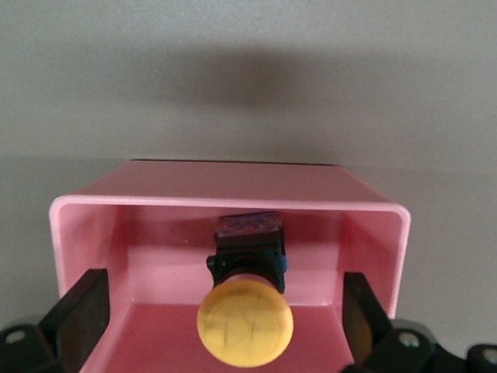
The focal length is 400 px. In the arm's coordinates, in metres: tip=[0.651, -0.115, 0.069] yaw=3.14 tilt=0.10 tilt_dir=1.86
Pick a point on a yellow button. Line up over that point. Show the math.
Yellow button: pixel (245, 326)
Going straight down, the gripper lands at: (229, 281)
Error right in the image: about 0.006 m
Error up in the image: about -0.014 m
Image right, in the arm's axes = (cos(yaw), sin(yaw)) = (cos(3.14), sin(3.14)) = (-1.000, 0.002)
Image up, in the arm's axes = (-sin(yaw), cos(yaw)) = (-0.002, -1.000)
Move = error right * image right + error up * image up = 0.006 * (-1.000, 0.002) + (-0.014) * (-0.002, -1.000) = (-0.006, 0.014) m
New position = tip + move = (0.651, -0.115) + (-0.006, 0.014) = (0.645, -0.101) m
Distance to move = sqrt((-0.006)^2 + 0.014^2) = 0.015 m
Lined up already (within 0.02 m)? 0.015 < 0.02, so yes
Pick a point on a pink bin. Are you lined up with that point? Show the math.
Pink bin: pixel (233, 203)
Going straight down, the gripper lands at: (229, 281)
Error right in the image: about 0.002 m
Error up in the image: about 0.032 m
Image right, in the arm's axes = (cos(yaw), sin(yaw)) = (cos(3.14), sin(3.14)) = (-1.000, 0.002)
Image up, in the arm's axes = (-sin(yaw), cos(yaw)) = (-0.002, -1.000)
Move = error right * image right + error up * image up = 0.002 * (-1.000, 0.002) + 0.032 * (-0.002, -1.000) = (-0.002, -0.032) m
New position = tip + move = (0.651, -0.115) + (-0.002, -0.032) = (0.649, -0.147) m
Distance to move = sqrt((-0.002)^2 + (-0.032)^2) = 0.032 m
Lined up (within 0.02 m)? 0.032 >= 0.02, so no
